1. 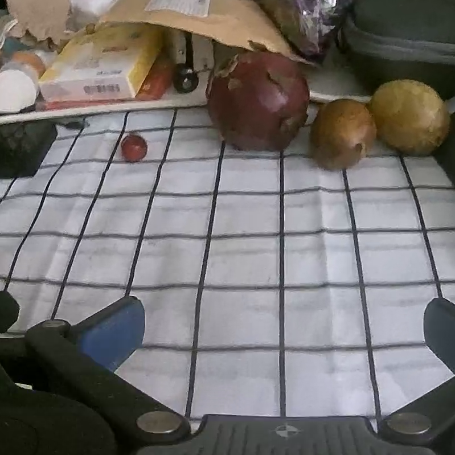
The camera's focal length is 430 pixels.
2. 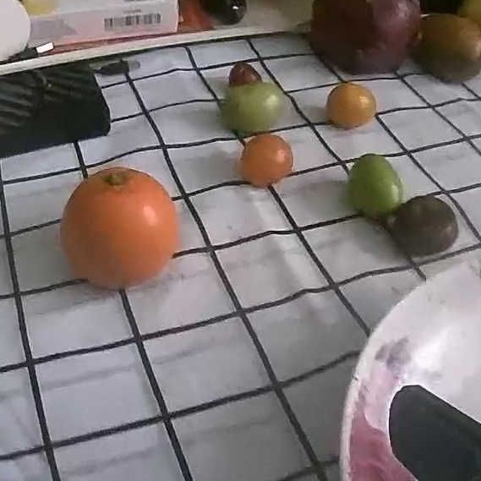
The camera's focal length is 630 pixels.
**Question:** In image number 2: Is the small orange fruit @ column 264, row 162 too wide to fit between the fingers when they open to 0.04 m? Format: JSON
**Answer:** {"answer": false}

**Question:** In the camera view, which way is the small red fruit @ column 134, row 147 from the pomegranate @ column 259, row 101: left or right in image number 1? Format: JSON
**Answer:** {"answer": "left"}

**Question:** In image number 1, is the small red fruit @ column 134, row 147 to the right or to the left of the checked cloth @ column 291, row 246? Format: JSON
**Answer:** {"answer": "left"}

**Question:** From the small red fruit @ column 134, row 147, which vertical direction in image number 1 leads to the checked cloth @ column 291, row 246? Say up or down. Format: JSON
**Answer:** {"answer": "down"}

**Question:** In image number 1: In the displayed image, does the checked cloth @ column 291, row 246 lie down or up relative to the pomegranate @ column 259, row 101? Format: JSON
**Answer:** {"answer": "down"}

